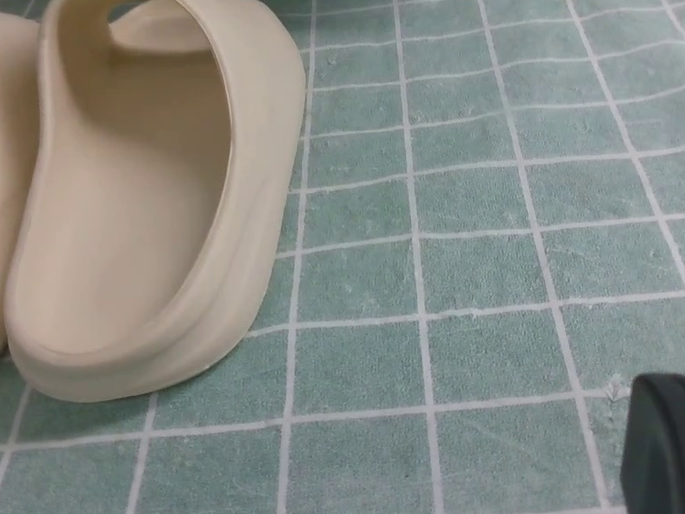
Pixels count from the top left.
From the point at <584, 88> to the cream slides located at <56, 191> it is 0.24 metres.
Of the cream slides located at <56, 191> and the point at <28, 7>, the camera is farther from the point at <28, 7>.
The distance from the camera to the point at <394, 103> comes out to 0.39 metres.
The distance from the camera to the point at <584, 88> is 0.37 metres.
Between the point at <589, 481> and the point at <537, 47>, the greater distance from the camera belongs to the point at <537, 47>.
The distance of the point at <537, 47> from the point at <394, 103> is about 0.08 metres.
